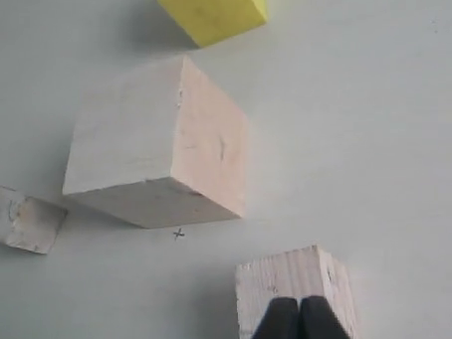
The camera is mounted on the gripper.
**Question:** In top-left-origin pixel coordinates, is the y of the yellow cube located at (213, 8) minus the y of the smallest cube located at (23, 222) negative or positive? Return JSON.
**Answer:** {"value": "negative"}

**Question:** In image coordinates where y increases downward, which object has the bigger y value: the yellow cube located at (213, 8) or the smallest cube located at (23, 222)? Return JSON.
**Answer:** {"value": "the smallest cube"}

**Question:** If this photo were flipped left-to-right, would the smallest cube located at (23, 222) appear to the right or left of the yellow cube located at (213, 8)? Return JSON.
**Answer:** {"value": "right"}

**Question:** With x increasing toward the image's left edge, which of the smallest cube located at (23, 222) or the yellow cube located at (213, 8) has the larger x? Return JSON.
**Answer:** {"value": "the smallest cube"}

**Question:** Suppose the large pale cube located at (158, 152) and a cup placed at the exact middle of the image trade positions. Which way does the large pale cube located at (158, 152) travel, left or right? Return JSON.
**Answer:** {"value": "right"}

